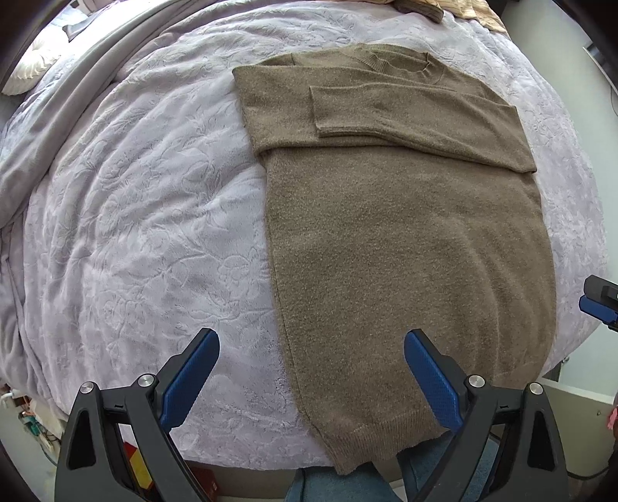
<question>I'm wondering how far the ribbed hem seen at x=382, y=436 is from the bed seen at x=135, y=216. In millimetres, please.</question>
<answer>375 millimetres</answer>
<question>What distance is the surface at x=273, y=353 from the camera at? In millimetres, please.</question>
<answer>208 millimetres</answer>
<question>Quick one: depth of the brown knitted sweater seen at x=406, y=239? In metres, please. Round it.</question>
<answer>0.23 metres</answer>
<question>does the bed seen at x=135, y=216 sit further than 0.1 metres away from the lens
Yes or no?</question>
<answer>yes</answer>
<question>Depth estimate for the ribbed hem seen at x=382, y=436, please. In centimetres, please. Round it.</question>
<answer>20 centimetres</answer>
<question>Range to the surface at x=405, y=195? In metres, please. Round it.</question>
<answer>0.23 metres</answer>
